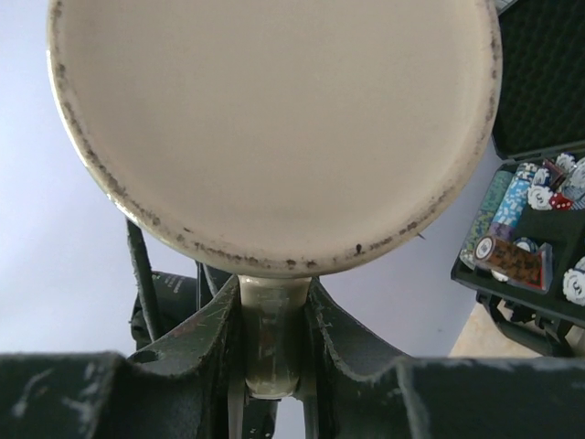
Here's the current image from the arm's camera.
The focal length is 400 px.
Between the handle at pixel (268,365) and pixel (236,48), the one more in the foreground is pixel (236,48).
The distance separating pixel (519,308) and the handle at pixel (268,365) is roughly 48.3 cm.
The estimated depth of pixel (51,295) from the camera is 68.8 cm.
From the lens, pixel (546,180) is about 51.6 cm away.
